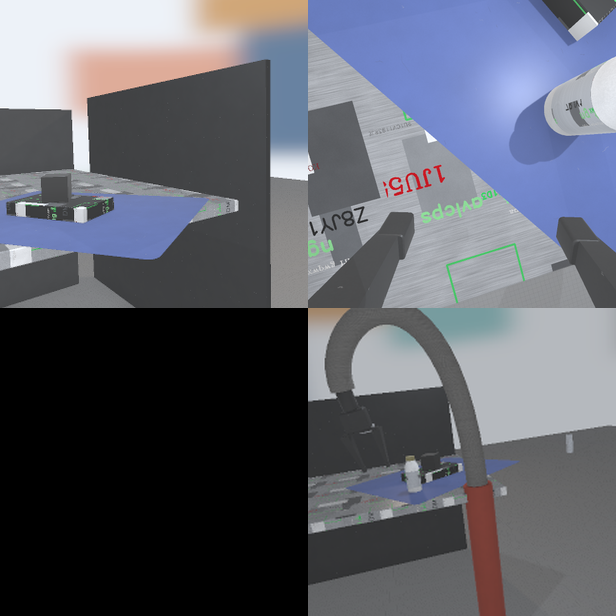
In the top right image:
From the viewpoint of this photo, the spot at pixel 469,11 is 20.7 cm away.
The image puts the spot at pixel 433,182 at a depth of 21.1 cm.
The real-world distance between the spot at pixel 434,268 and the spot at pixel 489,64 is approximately 18.1 cm.
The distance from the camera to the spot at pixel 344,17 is 20.0 cm.
